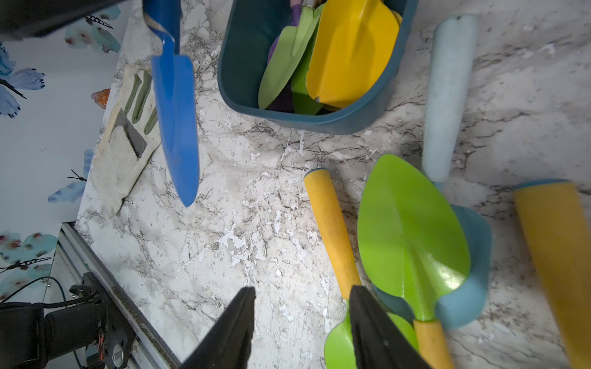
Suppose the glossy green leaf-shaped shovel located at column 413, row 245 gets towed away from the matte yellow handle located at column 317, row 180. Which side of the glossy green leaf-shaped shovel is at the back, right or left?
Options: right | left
left
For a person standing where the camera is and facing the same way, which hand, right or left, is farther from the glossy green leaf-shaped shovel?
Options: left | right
left
